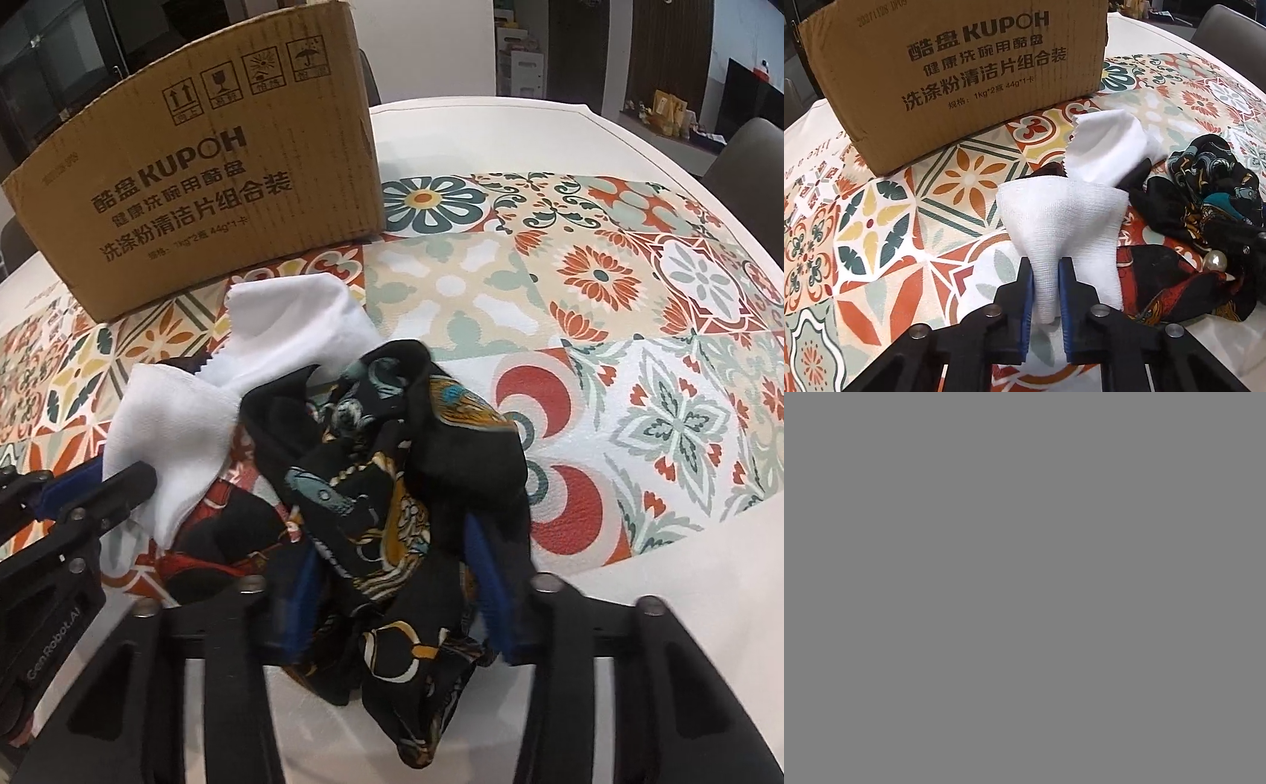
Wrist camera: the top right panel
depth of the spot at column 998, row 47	15.0 centimeters
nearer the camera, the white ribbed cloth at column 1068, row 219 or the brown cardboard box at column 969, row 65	The white ribbed cloth
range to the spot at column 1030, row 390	9.3 centimeters
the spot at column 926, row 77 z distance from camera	14.3 centimeters
